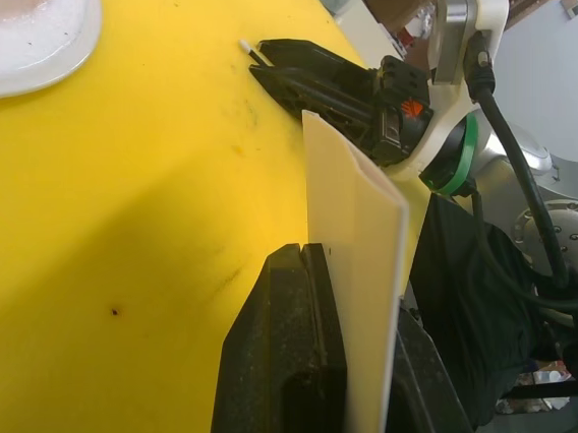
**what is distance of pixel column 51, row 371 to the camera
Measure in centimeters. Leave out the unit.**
9.6

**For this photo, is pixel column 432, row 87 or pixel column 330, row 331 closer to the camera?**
pixel column 330, row 331

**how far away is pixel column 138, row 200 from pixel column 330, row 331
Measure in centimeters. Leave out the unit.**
9.7

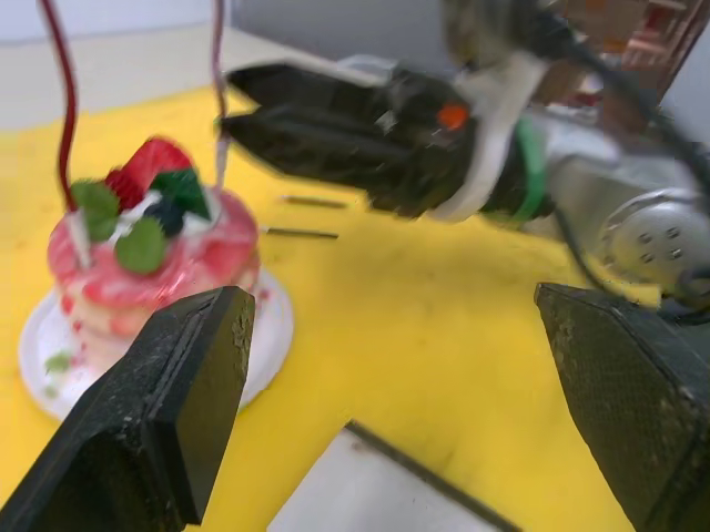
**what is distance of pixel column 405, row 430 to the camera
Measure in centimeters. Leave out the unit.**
20.2

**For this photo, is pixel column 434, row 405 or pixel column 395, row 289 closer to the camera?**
pixel column 434, row 405

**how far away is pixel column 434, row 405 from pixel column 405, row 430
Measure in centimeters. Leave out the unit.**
2.2

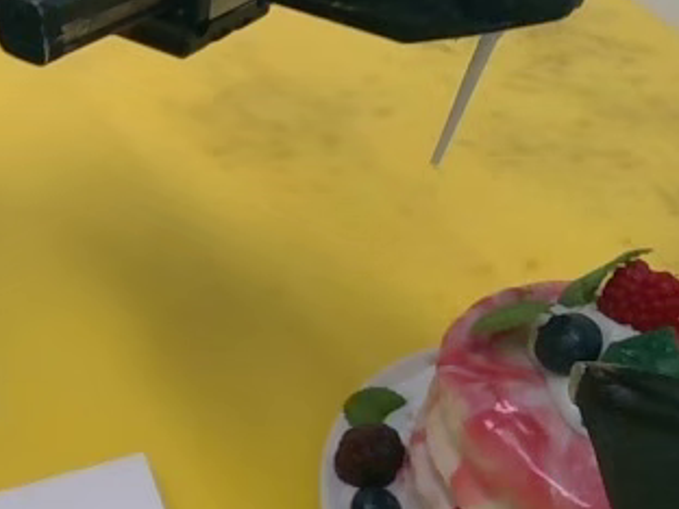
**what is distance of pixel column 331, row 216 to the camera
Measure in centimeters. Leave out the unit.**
34.6

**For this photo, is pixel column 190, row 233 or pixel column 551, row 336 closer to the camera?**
pixel column 551, row 336

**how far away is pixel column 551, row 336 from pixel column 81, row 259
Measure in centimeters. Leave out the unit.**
18.1

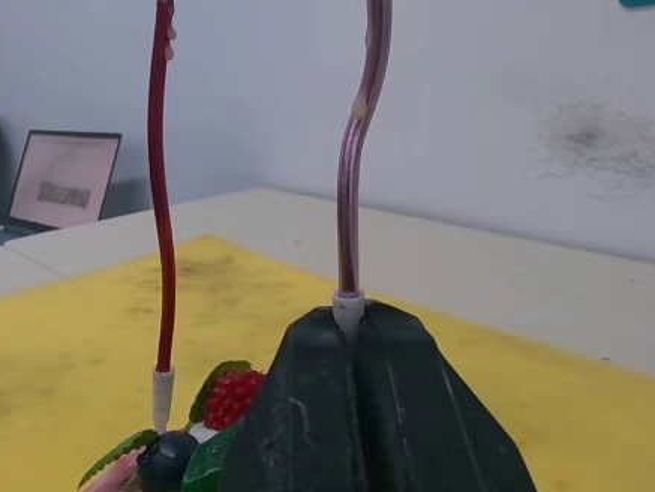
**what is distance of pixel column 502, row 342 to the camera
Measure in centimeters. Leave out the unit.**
35.7

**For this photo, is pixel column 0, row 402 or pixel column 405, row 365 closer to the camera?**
pixel column 405, row 365

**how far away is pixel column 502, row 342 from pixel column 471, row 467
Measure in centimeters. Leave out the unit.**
31.1

